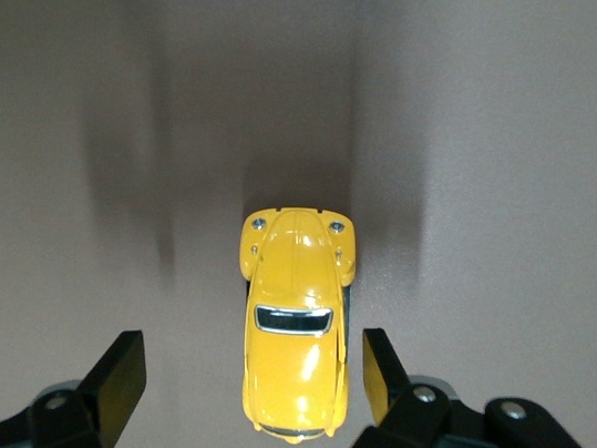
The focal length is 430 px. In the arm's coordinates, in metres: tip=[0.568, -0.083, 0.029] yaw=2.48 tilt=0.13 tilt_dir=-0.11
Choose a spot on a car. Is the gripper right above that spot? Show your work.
Car: pixel (297, 343)
Going straight down, the gripper lands at: (254, 339)
Gap right in the picture ≈ 0.016 m
Gap up in the picture ≈ 0.005 m
Picture right, in the arm's axes = (cos(yaw), sin(yaw)) = (cos(2.48), sin(2.48)) = (-0.789, 0.614)
Picture up, in the arm's axes = (-sin(yaw), cos(yaw)) = (-0.614, -0.789)
Move = gap right * picture right + gap up * picture up = 0.016 * (-0.789, 0.614) + 0.005 * (-0.614, -0.789) = (-0.016, 0.006) m
Goal = tip + move = (0.568, -0.083) + (-0.016, 0.006) = (0.552, -0.077) m
Length of the move = sqrt((-0.016)^2 + 0.006^2) = 0.017 m
Lined up (within 0.02 m)? 0.017 < 0.02, so yes
